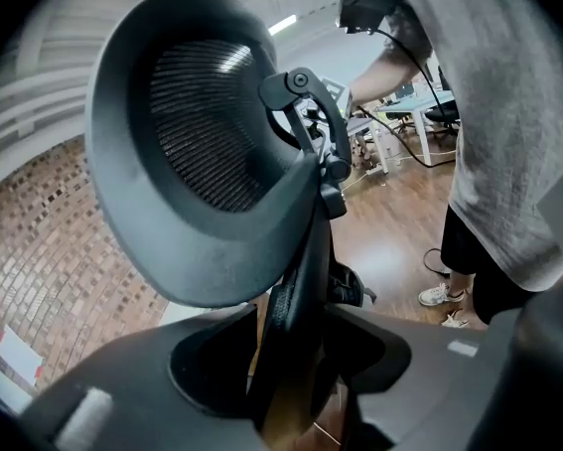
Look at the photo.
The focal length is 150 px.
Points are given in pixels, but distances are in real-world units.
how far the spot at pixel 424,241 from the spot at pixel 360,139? 2.1 m
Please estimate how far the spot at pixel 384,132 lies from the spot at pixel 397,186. 2.1 m
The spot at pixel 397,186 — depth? 1.4 m
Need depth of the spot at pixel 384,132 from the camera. 2.5 m
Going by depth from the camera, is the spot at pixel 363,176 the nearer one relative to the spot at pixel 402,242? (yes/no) No
